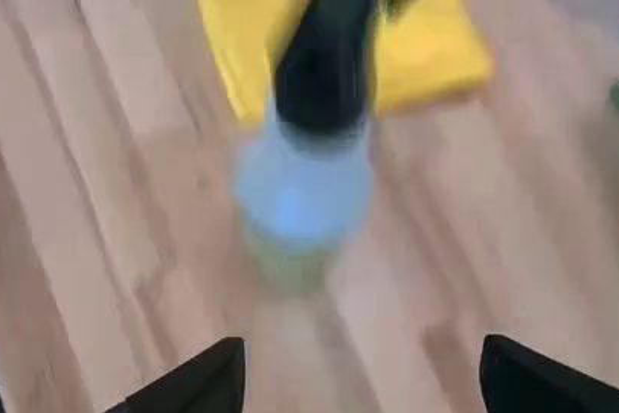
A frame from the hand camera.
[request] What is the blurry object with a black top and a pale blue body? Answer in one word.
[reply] Bottle
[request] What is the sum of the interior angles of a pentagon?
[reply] The interior angles of a pentagon add up to 540 degrees.
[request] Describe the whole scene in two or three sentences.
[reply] A blurry bottle with a black top and a pale blue body is seen over a light wooden surface. Something flat and bright yellow lies behind it. Two black gripper fingers reach in from the bottom of the view.
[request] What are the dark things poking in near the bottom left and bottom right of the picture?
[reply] The gripper's fingers
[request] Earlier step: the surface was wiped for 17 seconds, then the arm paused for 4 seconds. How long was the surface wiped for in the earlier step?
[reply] The surface was wiped for 17 seconds.
[request] How far should the end effector advance along its axis to be level with the bottle seen at x=301, y=182?
[reply] 5.3 inches.
[request] What planar nudge makes the fingers point straight at the bottle seen at x=301, y=182?
[reply] 0.8 inches to the left; 0.6 inches up.
